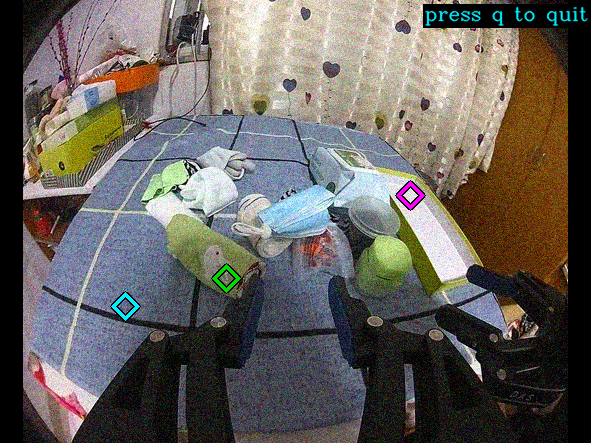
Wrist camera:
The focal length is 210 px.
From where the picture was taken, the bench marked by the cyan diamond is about 16 cm away.
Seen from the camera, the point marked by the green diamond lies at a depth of 18 cm.
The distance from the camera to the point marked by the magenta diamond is 43 cm.
